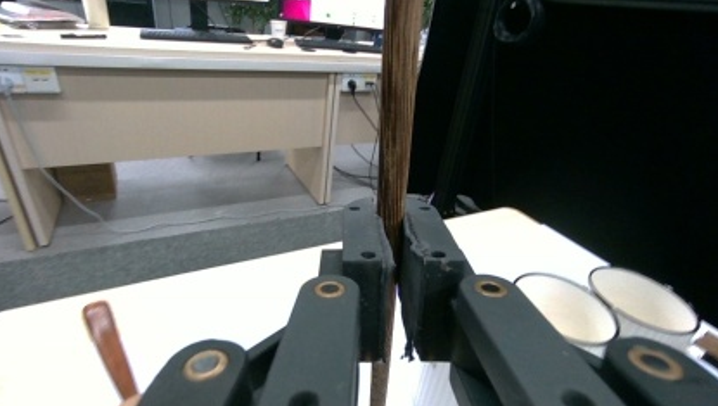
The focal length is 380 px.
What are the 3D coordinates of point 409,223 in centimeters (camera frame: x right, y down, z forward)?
(1.3, 0.5, 9.9)

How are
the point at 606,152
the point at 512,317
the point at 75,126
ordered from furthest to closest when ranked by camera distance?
the point at 75,126
the point at 606,152
the point at 512,317

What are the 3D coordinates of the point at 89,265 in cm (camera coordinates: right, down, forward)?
(-100.8, 23.3, 137.8)

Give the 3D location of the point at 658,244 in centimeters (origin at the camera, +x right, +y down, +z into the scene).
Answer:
(88.5, 12.3, 110.8)

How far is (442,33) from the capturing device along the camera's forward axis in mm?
1463

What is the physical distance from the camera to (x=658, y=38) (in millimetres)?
1036

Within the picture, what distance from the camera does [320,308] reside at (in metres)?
0.066

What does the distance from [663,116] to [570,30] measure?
401 millimetres

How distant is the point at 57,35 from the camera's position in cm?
125.5

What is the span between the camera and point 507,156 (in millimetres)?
1516

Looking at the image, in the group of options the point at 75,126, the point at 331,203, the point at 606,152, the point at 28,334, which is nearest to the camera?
the point at 28,334

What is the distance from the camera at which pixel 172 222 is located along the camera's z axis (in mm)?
1695

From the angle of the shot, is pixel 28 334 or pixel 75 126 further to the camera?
pixel 75 126

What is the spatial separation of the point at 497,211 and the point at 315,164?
1.359 meters

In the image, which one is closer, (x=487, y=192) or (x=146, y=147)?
(x=146, y=147)

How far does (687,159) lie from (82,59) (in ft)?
6.004

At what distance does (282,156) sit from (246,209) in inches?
28.24

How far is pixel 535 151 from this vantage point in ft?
4.615

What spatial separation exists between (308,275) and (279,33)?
1.528 metres

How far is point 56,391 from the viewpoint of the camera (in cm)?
30.8

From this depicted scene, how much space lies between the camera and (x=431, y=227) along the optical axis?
0.094 metres

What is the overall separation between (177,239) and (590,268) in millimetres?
1521

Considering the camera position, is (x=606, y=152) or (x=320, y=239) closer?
(x=606, y=152)
